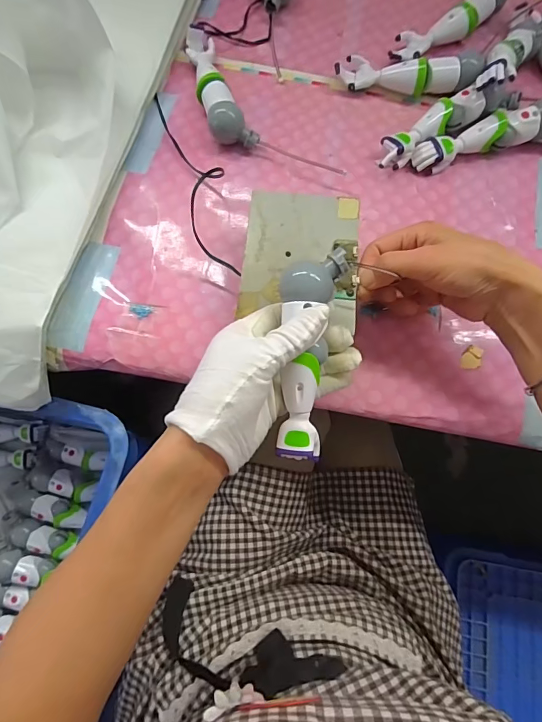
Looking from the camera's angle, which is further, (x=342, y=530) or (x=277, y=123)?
(x=342, y=530)

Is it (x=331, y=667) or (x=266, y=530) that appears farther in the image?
(x=266, y=530)

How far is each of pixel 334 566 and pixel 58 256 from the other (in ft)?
1.39

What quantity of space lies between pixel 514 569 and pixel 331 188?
26.78 inches

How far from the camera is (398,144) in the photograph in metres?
0.39

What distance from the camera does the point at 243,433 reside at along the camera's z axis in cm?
24.3

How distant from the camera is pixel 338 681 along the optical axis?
29.6cm

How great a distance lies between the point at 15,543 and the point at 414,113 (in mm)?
680

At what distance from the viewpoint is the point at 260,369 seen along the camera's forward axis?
23.7 cm

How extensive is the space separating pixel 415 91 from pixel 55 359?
1.474 ft

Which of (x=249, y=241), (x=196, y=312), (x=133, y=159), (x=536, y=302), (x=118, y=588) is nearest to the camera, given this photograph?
(x=118, y=588)

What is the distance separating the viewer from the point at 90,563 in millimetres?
237

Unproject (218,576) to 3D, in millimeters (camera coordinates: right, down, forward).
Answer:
(-56, 231, 428)

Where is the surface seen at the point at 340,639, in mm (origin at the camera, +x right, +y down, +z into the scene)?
(63, 250, 358)

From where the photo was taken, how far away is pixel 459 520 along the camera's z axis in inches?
40.85

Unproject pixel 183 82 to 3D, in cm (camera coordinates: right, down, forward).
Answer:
(-9.8, -31.0, 44.4)

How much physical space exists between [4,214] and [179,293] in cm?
17.5

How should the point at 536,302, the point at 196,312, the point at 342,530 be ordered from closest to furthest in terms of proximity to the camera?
the point at 536,302 → the point at 196,312 → the point at 342,530

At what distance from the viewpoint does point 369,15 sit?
1.533 ft

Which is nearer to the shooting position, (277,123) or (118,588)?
(118,588)

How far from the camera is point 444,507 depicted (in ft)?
3.50

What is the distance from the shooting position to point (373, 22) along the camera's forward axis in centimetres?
46.4

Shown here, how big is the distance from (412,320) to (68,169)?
350mm
